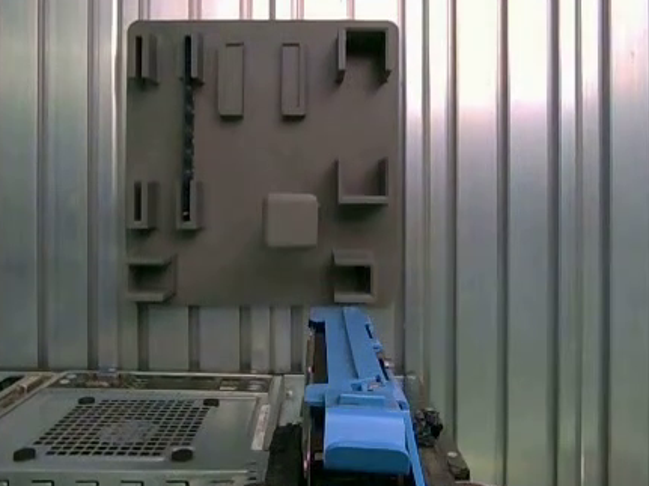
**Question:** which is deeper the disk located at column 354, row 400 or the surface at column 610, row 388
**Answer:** The surface at column 610, row 388.

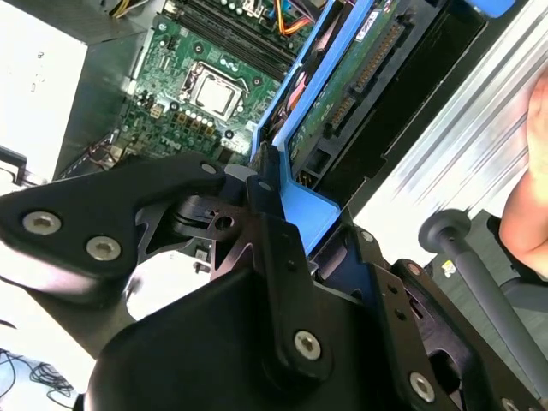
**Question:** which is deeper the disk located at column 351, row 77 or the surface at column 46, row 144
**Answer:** The surface at column 46, row 144.

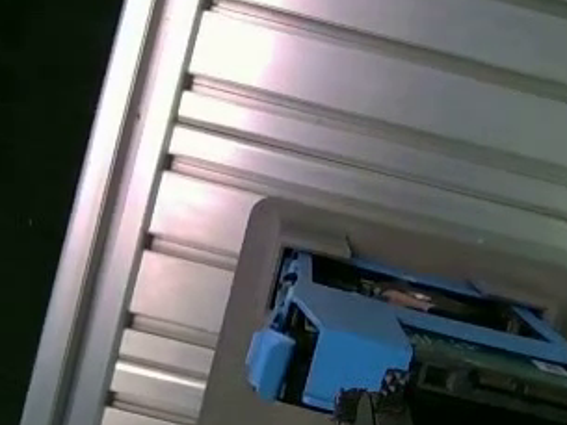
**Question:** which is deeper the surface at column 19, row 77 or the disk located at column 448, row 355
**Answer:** The surface at column 19, row 77.

